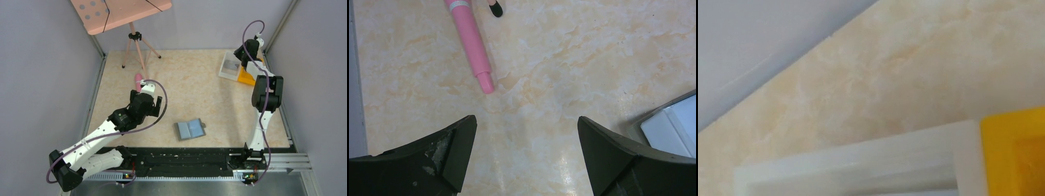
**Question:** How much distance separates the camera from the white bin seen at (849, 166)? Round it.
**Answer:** about 18 cm

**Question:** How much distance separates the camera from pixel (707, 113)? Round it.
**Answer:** about 33 cm

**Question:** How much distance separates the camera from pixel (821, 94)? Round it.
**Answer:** about 29 cm

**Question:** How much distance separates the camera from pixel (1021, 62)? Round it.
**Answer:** about 24 cm

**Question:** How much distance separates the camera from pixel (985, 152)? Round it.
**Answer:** about 15 cm

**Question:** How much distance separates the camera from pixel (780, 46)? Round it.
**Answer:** about 30 cm

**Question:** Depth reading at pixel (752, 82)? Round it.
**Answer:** about 32 cm

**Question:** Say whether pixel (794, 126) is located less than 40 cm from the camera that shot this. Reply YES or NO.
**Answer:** YES

